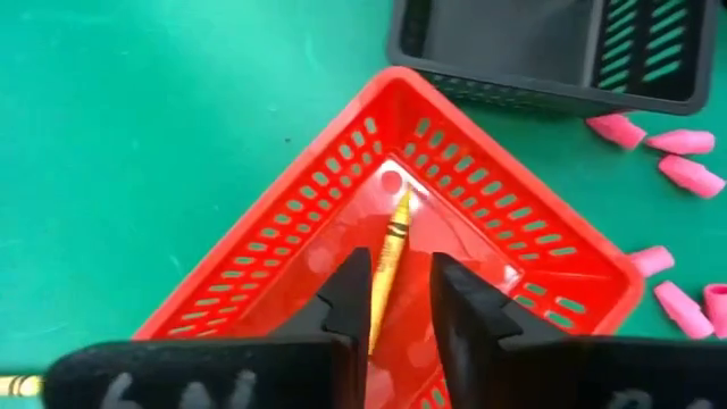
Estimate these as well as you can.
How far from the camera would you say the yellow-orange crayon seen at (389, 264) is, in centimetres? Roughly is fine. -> approx. 16 centimetres
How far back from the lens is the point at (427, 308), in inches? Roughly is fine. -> approx. 7 inches
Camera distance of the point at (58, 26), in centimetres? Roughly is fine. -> approx. 20 centimetres
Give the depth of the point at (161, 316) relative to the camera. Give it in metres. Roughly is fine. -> approx. 0.12 metres
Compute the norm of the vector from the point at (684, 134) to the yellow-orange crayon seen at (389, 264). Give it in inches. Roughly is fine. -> approx. 6 inches
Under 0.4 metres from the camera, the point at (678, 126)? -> yes
